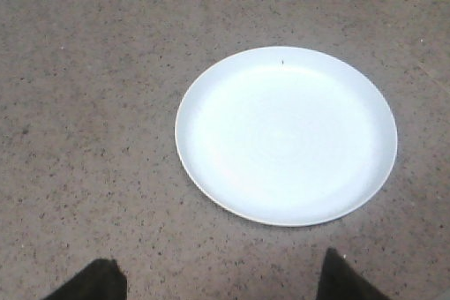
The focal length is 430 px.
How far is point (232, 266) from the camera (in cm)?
31.9
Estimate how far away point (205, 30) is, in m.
0.431
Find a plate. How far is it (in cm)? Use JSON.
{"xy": [286, 134], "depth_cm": 36.9}
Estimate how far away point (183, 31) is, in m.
0.432
